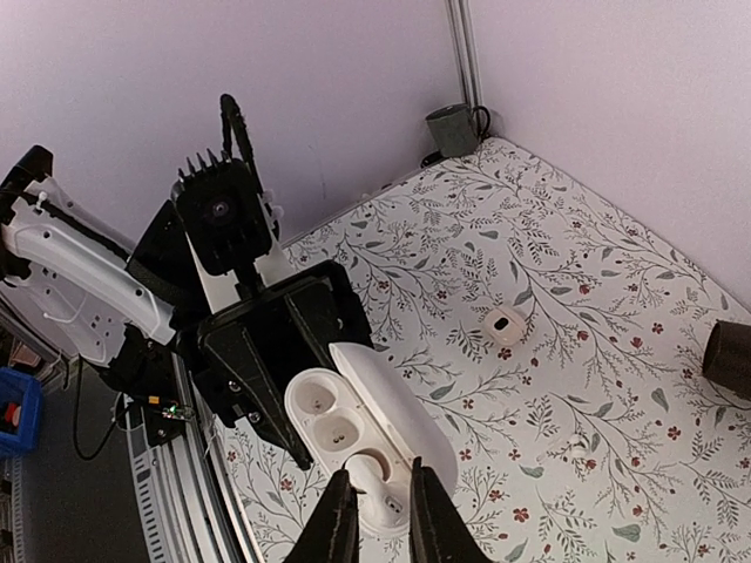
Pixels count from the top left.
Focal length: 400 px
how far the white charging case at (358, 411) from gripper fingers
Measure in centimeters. 3.2 cm
